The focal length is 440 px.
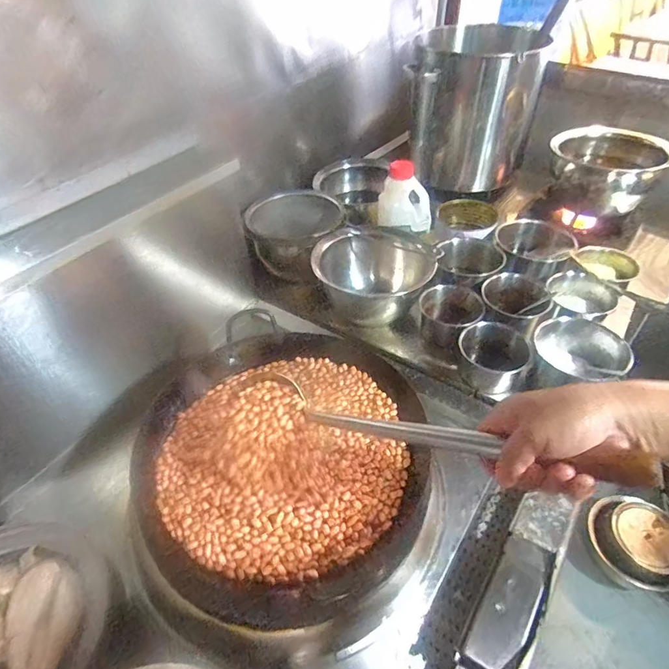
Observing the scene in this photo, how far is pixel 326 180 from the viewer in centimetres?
128.7

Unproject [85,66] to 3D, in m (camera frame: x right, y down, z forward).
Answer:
(-0.456, -0.489, 0.815)

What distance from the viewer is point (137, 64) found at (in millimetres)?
882

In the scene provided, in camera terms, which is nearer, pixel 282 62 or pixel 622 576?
pixel 282 62

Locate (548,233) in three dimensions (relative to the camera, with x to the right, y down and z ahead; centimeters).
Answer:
(51.7, -24.3, 107.3)

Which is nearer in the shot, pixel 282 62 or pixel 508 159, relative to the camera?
pixel 282 62

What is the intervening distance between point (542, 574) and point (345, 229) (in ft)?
2.572

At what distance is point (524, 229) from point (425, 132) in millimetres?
448

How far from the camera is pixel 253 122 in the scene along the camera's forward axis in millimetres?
1160

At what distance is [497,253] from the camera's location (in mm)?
1047

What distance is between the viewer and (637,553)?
51.05 inches

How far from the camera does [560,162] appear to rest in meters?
1.201

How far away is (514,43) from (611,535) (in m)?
1.446

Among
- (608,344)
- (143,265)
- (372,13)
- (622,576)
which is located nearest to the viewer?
(608,344)

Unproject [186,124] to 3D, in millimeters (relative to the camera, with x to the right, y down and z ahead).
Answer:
(-339, -478, 1017)

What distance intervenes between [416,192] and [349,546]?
2.766 feet

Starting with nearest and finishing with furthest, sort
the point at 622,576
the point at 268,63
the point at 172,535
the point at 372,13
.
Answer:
the point at 172,535 < the point at 268,63 < the point at 622,576 < the point at 372,13

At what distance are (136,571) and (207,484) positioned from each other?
0.791 ft

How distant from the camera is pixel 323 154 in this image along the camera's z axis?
150.8 cm

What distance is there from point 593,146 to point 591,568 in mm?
1284

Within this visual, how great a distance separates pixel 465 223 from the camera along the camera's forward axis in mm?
1258

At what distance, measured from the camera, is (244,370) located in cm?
81.5

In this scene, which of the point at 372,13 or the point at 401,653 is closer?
the point at 401,653
